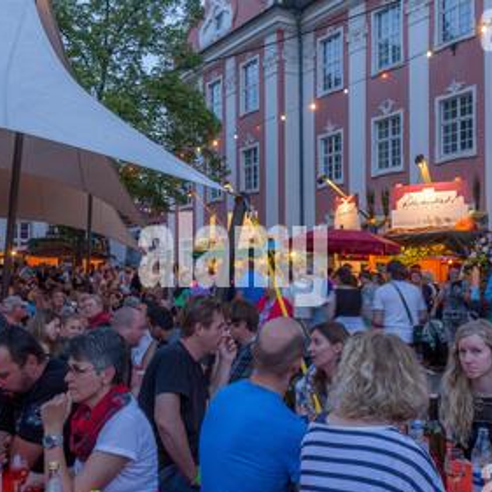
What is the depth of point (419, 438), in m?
3.555
